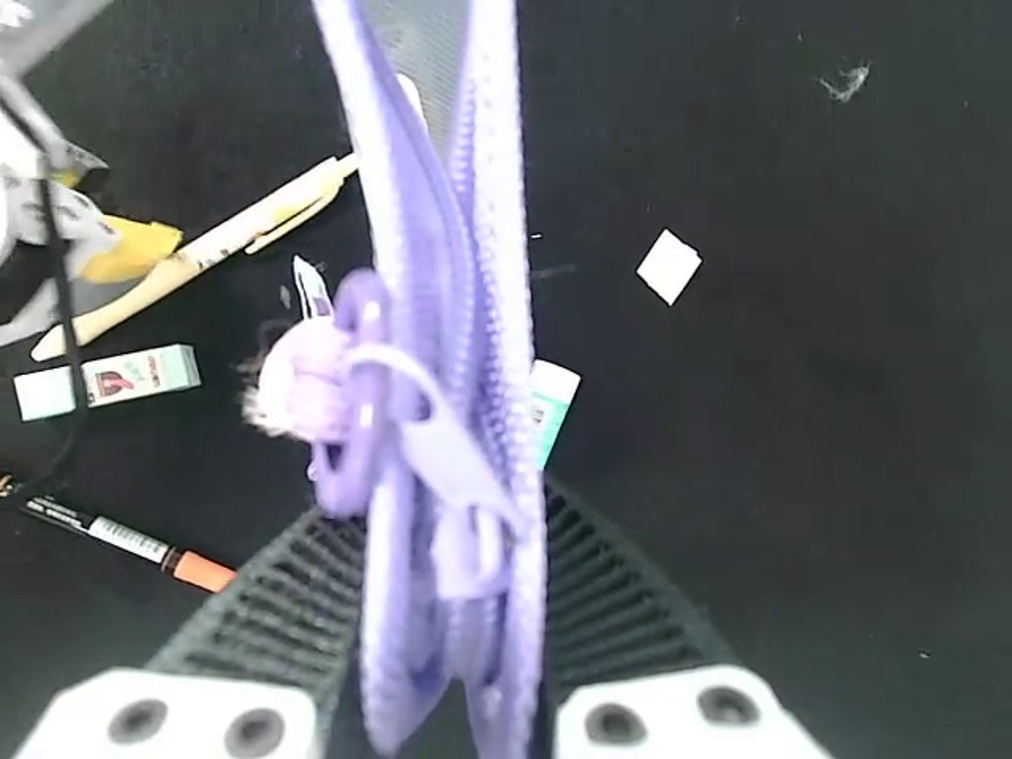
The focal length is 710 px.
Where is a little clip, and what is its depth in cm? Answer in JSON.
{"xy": [312, 288], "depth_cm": 29.1}
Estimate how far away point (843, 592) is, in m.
0.321
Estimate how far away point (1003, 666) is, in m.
0.329
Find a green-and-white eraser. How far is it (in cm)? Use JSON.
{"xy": [109, 381], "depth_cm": 27.1}
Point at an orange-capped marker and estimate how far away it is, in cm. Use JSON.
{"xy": [119, 539], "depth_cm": 27.6}
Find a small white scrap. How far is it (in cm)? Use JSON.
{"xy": [668, 263], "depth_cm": 31.1}
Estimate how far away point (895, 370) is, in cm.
32.4
